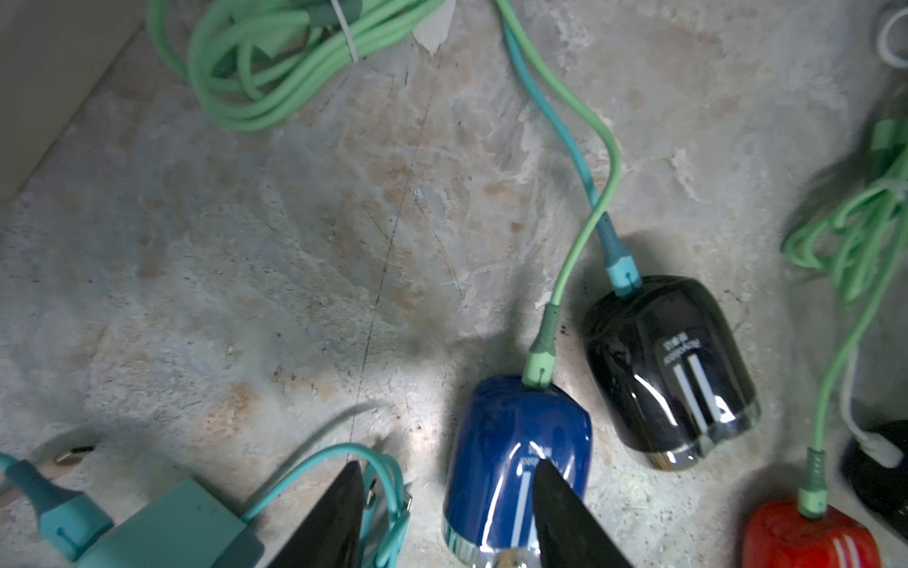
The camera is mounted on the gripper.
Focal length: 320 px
In which direction and by how much should the end effector translate sideways to align with the black shaver at pixel x=663, y=364 (metres)?
right 0.08
Camera view: the blue shaver at pixel x=512, y=441 left or right of the gripper?
right
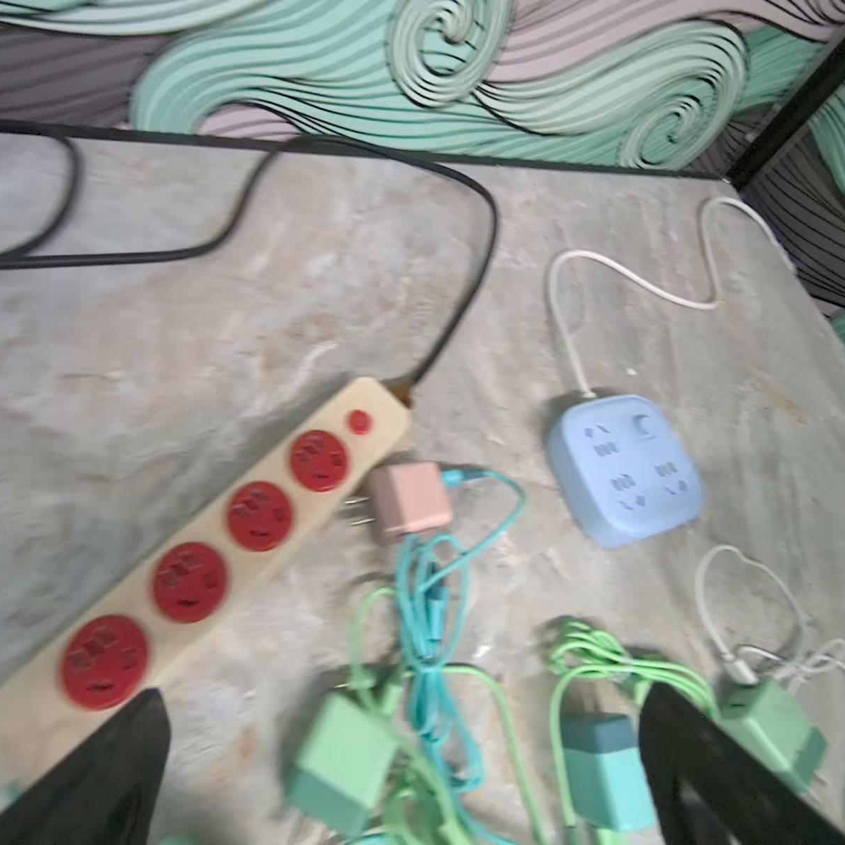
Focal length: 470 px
In which direction and by how much should the end effector translate sideways to align with the beige power strip (metres)?
left 0.11
